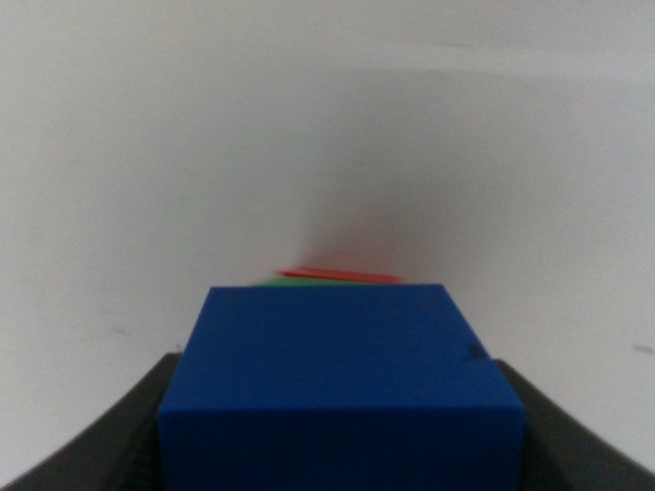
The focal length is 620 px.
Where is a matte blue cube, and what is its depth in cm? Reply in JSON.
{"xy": [341, 393], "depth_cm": 11.6}
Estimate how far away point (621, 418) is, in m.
0.279
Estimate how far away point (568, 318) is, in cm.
28.1
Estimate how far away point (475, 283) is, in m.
0.285
